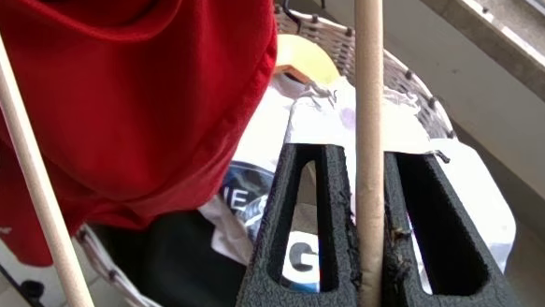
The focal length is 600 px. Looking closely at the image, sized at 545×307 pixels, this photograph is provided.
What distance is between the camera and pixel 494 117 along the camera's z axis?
862mm

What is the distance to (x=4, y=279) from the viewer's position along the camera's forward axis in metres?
0.558

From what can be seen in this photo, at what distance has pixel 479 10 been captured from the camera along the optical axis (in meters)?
0.761

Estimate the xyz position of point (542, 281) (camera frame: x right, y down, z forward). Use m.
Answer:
(0.412, 0.194, 0.897)

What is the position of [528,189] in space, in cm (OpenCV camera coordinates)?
(39.4, 5.6, 90.2)

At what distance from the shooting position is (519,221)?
3.118ft

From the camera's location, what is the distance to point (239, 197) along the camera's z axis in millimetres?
515

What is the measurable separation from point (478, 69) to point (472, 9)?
0.097 metres

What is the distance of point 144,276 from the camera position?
1.705 ft

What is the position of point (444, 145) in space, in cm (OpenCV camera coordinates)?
(16.7, -0.7, 57.3)

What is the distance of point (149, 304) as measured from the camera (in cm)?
48.7

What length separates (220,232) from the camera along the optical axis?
52.9 cm

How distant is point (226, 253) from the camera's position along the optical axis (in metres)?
0.525
